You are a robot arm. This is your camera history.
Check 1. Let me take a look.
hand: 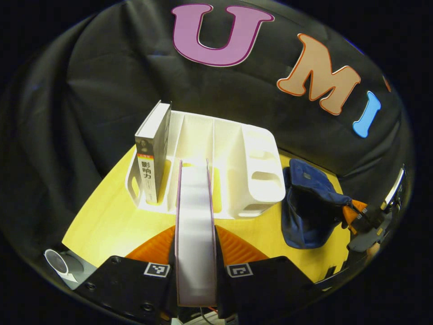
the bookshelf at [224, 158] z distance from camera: 18.9 inches
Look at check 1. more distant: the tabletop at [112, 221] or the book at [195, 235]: The tabletop
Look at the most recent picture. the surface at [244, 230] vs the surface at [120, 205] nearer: The surface at [120, 205]
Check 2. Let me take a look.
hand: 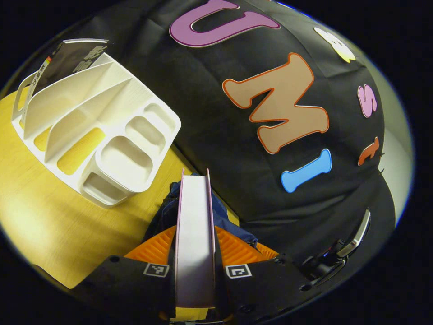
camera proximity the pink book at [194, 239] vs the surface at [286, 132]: The pink book at [194, 239]
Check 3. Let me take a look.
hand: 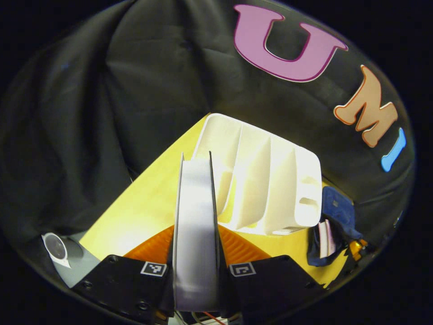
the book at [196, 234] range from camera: 4.2 inches
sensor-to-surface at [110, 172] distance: 20.9 inches
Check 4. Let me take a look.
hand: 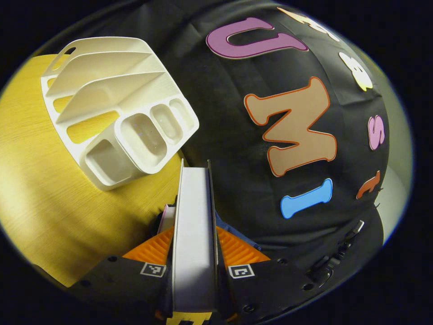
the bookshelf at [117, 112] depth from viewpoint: 11.7 inches
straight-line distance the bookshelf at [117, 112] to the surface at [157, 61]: 7.5 inches
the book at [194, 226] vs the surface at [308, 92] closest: The book at [194, 226]
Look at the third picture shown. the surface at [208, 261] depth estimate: 3.3 inches
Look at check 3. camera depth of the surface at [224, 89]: 17.5 inches
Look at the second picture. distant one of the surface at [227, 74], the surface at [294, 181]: The surface at [294, 181]
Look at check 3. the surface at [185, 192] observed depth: 5.7 inches
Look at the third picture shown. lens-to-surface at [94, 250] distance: 6.5 inches
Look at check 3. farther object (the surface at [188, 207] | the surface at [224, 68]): The surface at [224, 68]
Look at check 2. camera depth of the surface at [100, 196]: 7.8 inches
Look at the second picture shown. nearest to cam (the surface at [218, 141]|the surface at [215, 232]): The surface at [215, 232]
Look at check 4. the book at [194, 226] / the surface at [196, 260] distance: 1.4 inches
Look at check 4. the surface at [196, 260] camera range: 3.3 inches
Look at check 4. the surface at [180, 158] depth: 22.6 inches
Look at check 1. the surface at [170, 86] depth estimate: 17.9 inches
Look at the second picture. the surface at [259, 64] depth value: 12.2 inches
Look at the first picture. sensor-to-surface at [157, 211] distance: 11.7 inches
